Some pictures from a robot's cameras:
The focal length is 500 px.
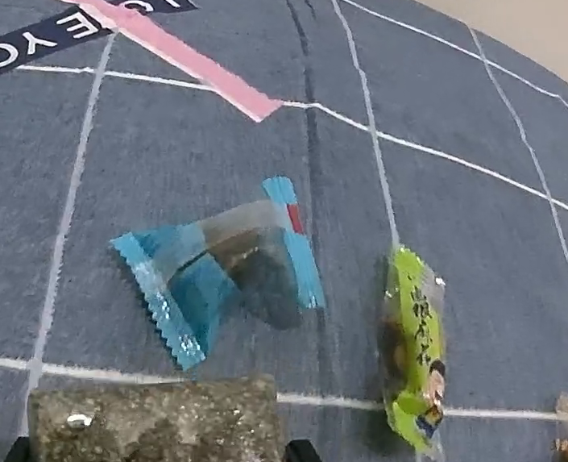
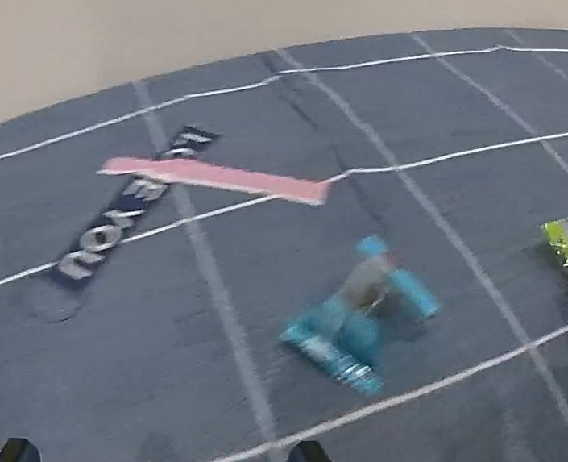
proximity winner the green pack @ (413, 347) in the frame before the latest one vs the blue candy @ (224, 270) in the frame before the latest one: The blue candy.
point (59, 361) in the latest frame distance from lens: 7.5 in.
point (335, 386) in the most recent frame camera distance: 7.3 in.
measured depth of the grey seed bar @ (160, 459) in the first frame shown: 3.6 in.
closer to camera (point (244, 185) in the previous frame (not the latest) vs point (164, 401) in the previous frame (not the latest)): Point (164, 401) in the previous frame (not the latest).
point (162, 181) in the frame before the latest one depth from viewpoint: 6.7 in.
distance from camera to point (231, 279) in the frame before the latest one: 5.3 in.
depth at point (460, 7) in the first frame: 13.6 in.
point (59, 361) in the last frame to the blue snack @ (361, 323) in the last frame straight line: 5.0 in.
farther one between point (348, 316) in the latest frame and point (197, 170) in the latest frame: Point (197, 170) in the latest frame.
